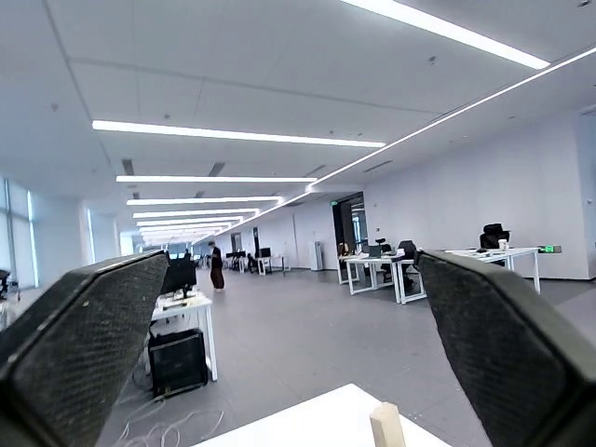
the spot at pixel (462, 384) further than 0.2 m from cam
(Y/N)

N

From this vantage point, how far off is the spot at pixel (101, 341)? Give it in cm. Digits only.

7.0

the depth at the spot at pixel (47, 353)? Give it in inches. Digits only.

2.2

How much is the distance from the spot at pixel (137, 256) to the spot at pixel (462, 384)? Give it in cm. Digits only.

10.1

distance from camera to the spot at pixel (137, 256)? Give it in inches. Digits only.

3.4

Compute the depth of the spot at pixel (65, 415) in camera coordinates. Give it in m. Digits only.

0.062

